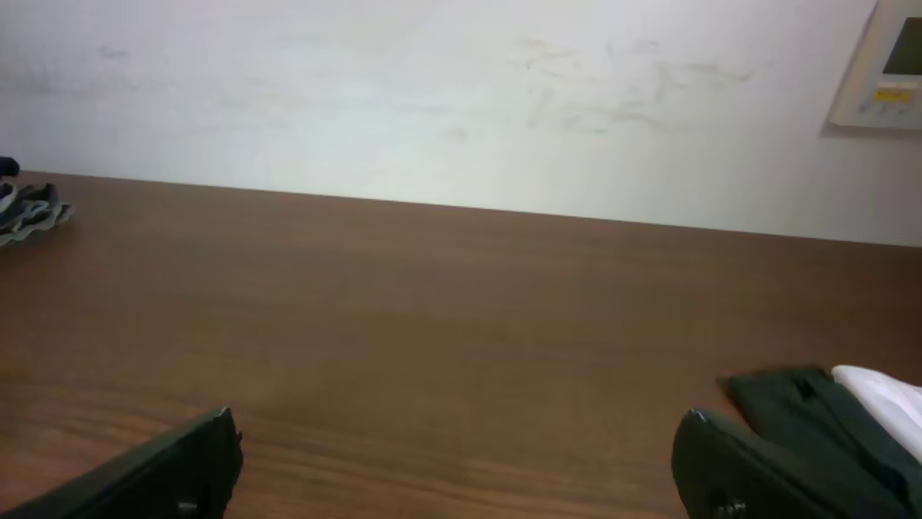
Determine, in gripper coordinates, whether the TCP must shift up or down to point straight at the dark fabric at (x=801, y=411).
down
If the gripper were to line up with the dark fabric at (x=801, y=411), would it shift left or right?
right
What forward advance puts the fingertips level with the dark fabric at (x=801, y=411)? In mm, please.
168
